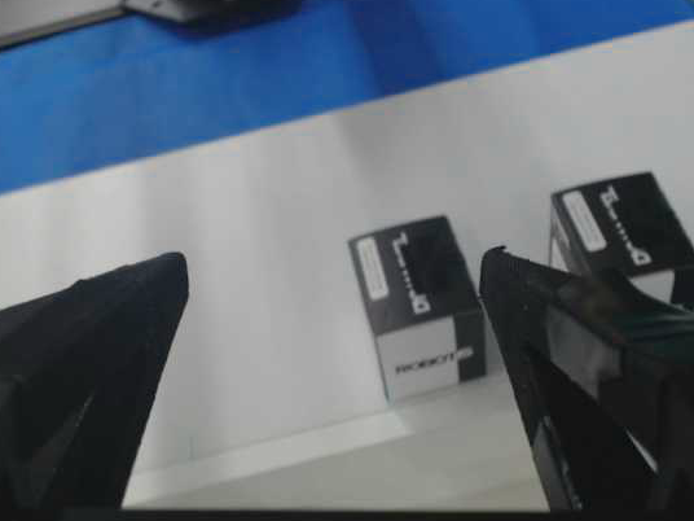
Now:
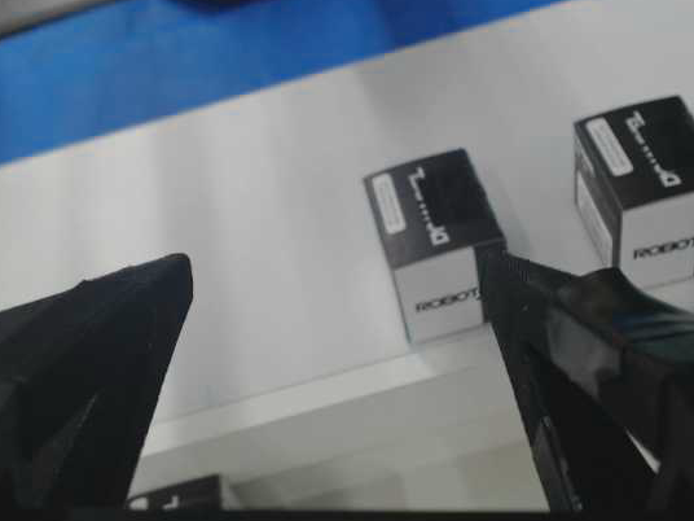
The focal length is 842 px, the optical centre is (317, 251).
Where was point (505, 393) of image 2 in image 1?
[478, 451]
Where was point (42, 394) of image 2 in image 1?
on the gripper
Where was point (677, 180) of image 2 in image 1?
[647, 259]
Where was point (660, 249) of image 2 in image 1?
hidden
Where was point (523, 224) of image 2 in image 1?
hidden
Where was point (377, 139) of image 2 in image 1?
[359, 190]
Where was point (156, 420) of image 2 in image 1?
[137, 470]
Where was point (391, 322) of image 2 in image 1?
[370, 378]
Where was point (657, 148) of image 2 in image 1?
[629, 225]
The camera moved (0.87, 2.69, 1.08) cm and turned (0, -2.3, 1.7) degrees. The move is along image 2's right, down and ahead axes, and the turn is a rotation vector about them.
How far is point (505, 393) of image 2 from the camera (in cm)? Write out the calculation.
Same point in image 1: (478, 451)
Lens distortion: small
Without the rotation = (478, 451) rotated by (0, 2.3, -1.7) degrees = (519, 447)
Disparity in y = 447 - 393 = 54 px
Pixels from centre = 447 - 251 = 196 px
Depth = (focal length * move down - pixels from centre * move ahead) / disparity = (842 * 2.69 - 196 * 1.08) / 54 = (2264.98 - 211.68) / 54 = 2053.3 / 54 = 38.0 cm
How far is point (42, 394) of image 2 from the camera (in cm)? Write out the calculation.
Same point in image 1: it moves with the camera, so can't triangulate
Estimated depth: about 9.2 cm
